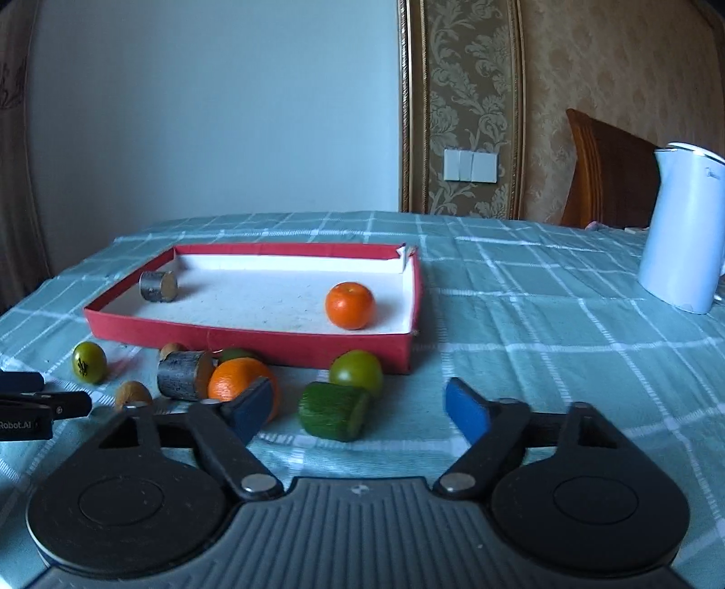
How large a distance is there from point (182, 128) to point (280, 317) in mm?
812

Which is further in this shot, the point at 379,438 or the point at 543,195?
the point at 543,195

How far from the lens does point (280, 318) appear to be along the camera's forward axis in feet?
1.027

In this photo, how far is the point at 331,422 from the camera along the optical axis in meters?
0.175

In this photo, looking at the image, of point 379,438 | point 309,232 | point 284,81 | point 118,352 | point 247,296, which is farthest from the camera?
point 284,81

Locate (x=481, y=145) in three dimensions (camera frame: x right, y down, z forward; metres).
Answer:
(0.352, -0.453, 0.868)

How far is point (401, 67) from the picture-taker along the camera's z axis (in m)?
0.737

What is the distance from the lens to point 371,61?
781 mm

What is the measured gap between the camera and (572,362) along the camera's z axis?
24.3cm

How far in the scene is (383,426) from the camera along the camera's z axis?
0.196m

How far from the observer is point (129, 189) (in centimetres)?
81.7

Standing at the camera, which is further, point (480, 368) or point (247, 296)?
point (247, 296)

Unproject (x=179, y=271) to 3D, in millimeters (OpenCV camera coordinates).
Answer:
(-247, -41, 417)

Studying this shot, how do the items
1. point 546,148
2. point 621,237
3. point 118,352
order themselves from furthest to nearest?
point 546,148
point 621,237
point 118,352

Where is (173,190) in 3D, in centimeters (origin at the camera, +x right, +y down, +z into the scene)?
(-54.6, -32.8, 85.2)

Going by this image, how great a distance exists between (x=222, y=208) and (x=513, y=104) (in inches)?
36.33

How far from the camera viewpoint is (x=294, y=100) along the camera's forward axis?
0.806 metres

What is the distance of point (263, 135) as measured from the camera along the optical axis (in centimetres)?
83.6

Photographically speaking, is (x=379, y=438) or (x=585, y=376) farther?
(x=585, y=376)

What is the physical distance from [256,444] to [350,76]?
0.940m

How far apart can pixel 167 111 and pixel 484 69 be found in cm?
92.1

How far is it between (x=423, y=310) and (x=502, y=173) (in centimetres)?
79.6

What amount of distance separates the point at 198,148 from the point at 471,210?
81.5 centimetres
